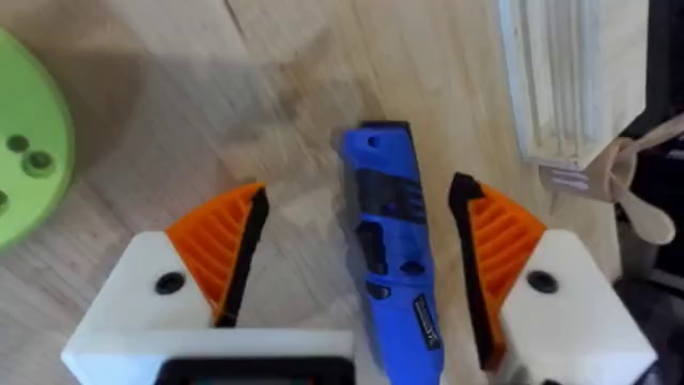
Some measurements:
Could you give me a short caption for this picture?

A robot gripper reaches toward a handheld tool on a workbench.

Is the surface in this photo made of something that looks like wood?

Yes, it has the pale grain of light wood.

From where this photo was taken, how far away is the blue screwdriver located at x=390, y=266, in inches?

~9.1 in.

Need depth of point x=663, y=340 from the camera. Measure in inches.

~20.2 in.

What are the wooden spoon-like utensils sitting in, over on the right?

A tan cup-like container

